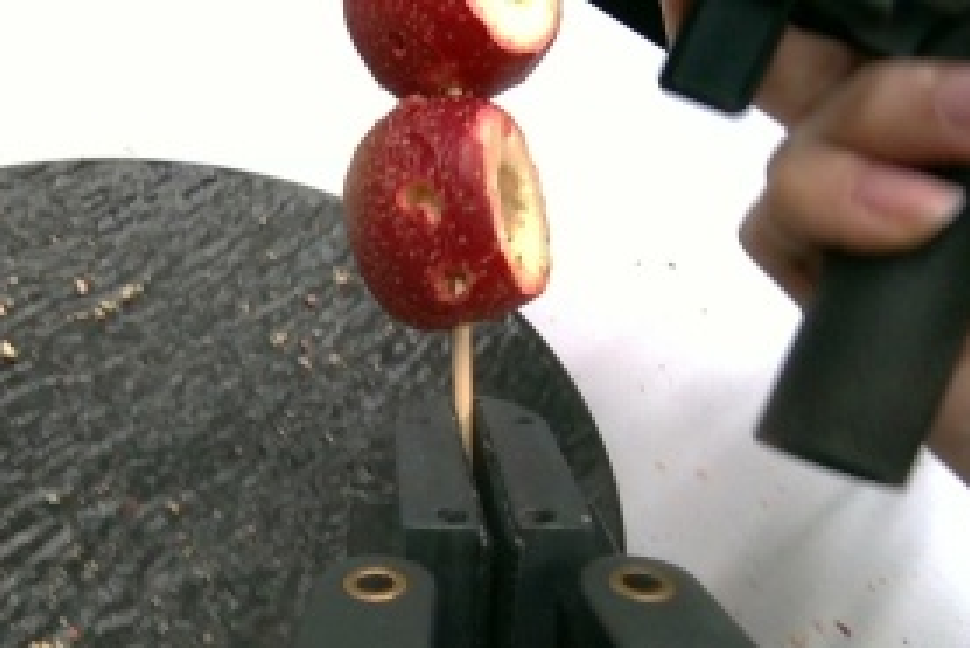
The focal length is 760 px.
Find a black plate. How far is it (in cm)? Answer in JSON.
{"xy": [71, 502], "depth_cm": 16.5}
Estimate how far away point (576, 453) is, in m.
0.191
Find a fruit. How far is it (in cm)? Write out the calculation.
Location: (442, 201)
Edge pixels: (423, 98), (463, 318)
Size in the image = √((463 − 423)² + (318 − 98)²) = 224 px
Real size ≈ 2.7 cm
Depth = focal length × real size / size in the image = 760 × 2.7 / 224 = 9.2 cm
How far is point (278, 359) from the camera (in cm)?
20.6
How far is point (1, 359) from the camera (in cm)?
18.3
